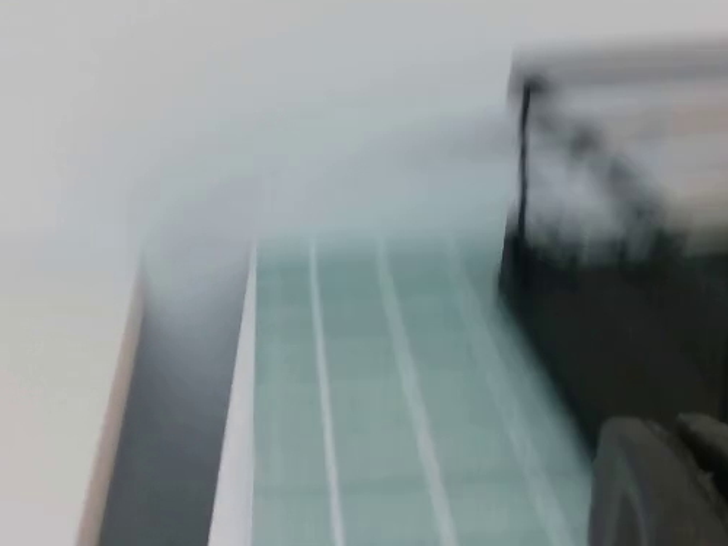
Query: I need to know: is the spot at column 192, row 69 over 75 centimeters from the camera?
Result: No
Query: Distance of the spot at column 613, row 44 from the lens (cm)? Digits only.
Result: 58.1
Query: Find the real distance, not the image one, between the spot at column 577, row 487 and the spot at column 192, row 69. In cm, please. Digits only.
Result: 34.4
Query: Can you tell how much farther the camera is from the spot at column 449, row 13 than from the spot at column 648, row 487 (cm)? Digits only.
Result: 46.8
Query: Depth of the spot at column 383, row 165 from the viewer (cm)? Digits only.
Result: 60.7
